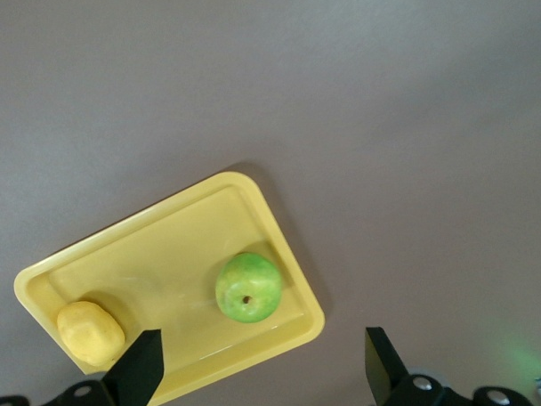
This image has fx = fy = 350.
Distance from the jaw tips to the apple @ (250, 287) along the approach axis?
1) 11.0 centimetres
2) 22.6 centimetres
2
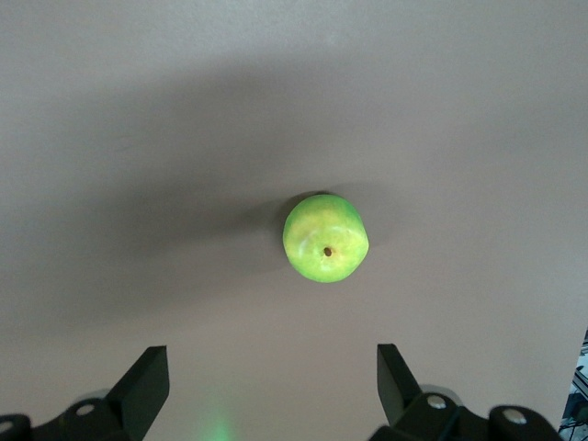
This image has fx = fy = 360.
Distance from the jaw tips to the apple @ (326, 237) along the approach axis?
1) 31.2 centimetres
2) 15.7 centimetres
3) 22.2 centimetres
2
